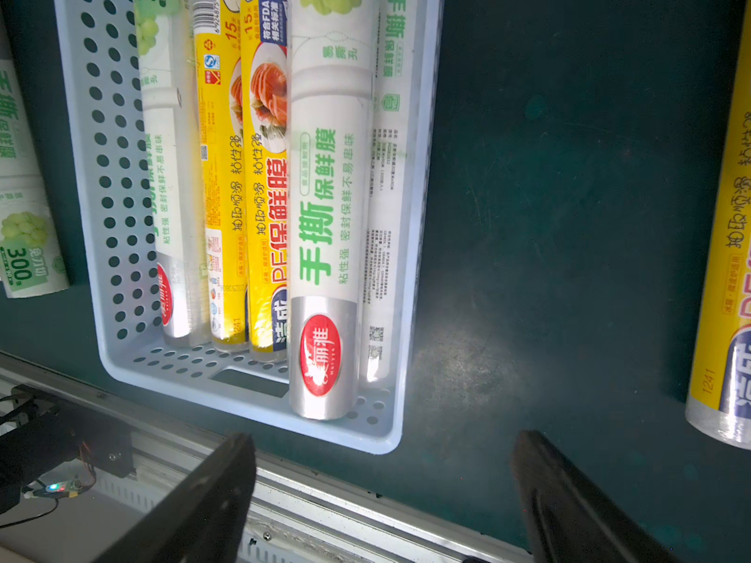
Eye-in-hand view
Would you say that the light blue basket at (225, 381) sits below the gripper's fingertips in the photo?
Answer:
No.
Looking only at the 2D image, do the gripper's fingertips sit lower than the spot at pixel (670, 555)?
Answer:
No.
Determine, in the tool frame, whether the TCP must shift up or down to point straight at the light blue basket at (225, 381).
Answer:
You'd move down.
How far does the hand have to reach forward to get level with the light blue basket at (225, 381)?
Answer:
Looks like 12.9 centimeters.
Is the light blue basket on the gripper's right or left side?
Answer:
The answer is left.
